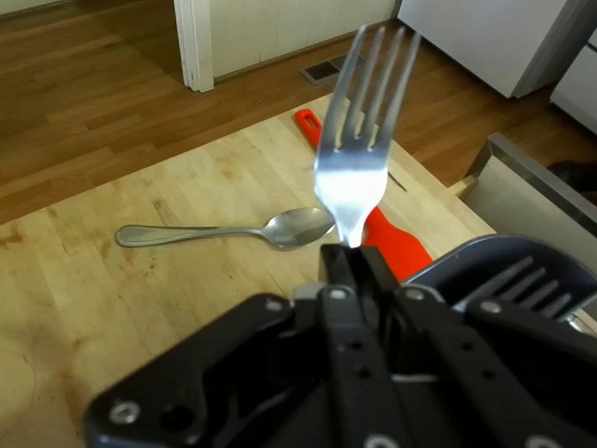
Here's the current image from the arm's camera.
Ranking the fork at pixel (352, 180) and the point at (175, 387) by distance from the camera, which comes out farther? the fork at pixel (352, 180)
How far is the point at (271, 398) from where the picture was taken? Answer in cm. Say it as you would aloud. twelve centimetres
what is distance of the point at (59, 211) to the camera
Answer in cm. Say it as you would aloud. forty-one centimetres
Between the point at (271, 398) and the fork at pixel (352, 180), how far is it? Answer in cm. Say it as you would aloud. nine centimetres
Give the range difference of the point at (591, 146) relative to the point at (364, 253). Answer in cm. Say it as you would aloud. one hundred seventy-nine centimetres
